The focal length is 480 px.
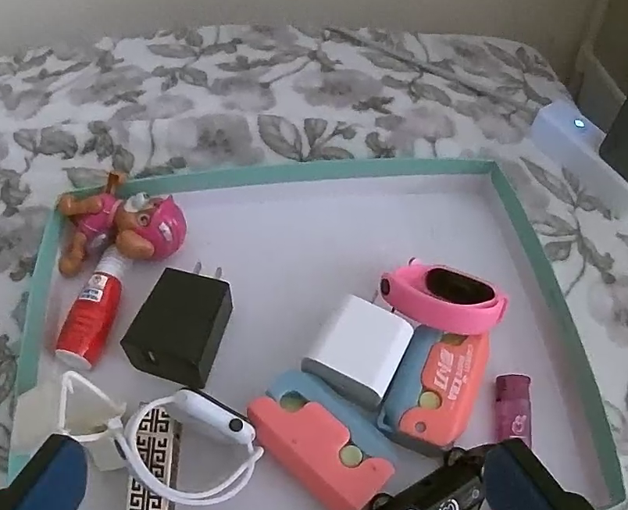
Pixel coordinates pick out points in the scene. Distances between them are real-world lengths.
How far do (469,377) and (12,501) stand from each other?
202 mm

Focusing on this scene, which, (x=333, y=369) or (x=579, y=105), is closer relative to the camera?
(x=333, y=369)

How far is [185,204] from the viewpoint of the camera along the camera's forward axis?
0.296 meters

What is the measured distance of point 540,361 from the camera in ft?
0.817

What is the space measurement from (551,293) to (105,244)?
25.7 cm

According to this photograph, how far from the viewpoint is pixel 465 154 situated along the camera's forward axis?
351 millimetres

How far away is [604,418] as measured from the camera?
0.663 ft

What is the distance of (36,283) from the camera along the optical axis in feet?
0.765

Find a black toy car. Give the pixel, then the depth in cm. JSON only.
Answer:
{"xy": [429, 508], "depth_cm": 17.2}

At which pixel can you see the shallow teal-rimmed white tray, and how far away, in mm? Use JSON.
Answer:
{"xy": [553, 287], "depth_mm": 252}

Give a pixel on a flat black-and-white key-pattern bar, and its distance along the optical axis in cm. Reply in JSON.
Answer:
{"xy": [147, 501], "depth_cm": 18.1}

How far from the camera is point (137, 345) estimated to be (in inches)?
8.37

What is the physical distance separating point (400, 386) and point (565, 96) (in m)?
0.380

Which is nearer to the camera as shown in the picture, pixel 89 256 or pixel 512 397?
pixel 512 397

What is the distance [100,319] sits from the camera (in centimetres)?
23.2

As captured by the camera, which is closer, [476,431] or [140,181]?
[476,431]

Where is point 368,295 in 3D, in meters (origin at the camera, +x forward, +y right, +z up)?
(0.270, 0.031, -0.023)

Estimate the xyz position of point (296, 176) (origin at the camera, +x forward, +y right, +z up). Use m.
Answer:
(0.298, -0.011, 0.049)

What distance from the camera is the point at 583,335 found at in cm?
26.3

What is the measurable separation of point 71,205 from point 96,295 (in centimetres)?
5.8
